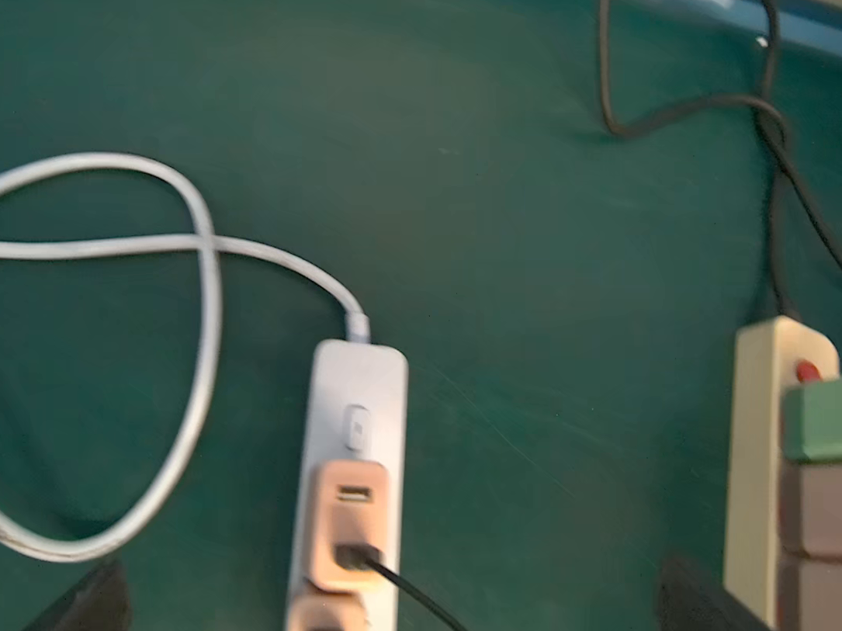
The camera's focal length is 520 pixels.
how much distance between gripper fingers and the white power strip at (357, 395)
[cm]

The white power strip at (357, 395) is 14.4 centimeters away.

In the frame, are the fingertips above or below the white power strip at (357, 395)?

In the frame, the fingertips are below the white power strip at (357, 395).

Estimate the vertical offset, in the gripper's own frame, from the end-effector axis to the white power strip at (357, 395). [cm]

For the arm to point straight at the white power strip at (357, 395), its up/down shift in the gripper's own frame is 6.7 centimeters down.

